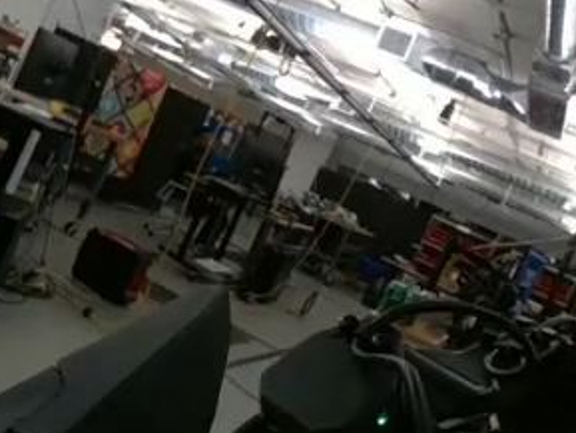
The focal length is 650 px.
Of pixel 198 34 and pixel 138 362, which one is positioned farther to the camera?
pixel 198 34

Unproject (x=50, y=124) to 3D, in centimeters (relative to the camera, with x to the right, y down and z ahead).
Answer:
(-134.3, -52.9, 390.7)

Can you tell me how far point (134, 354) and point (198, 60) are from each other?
6.121 meters

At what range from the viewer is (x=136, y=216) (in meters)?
6.009

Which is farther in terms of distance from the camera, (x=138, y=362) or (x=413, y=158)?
(x=413, y=158)

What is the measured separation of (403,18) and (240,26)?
4.999 feet

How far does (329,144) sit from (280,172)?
20.52 inches

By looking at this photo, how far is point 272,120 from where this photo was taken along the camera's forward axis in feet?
19.332

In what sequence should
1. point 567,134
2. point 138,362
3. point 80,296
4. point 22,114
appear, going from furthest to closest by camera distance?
point 567,134
point 80,296
point 22,114
point 138,362

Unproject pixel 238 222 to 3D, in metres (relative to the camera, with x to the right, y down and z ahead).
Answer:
(-0.424, 0.051, 5.899)

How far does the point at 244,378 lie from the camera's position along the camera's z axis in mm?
4021

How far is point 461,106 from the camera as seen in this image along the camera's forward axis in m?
5.594

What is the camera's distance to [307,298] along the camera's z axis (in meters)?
5.910

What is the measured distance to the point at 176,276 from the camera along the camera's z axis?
18.152ft

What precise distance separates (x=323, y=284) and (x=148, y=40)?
2.700 m

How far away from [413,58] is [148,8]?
2.426 m

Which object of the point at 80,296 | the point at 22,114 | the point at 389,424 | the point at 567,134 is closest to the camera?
the point at 389,424

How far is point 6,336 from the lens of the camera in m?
3.485

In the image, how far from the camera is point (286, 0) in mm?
5666

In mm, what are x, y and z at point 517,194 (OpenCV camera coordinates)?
(2052, -195, 5565)

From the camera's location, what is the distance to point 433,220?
222.65 inches

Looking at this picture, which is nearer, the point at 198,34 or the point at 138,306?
the point at 138,306

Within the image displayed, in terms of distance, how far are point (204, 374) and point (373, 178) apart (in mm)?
5802
